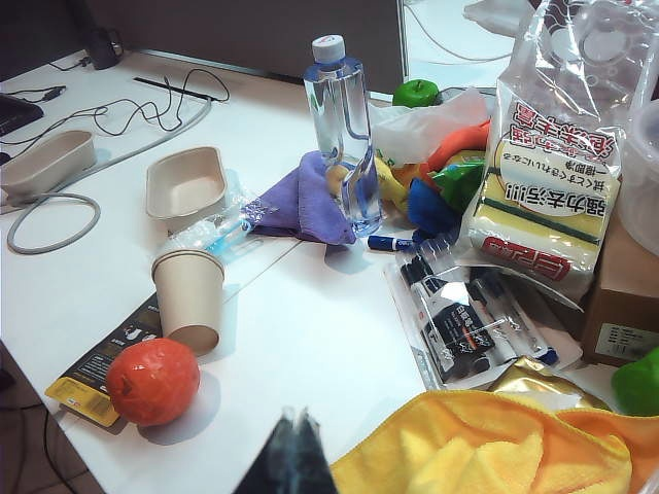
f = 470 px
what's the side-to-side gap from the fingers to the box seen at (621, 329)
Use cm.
right 23.2 centimeters
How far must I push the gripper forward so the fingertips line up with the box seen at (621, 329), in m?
~0.228 meters
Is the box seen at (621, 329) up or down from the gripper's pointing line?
down
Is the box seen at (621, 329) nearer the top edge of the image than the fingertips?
yes
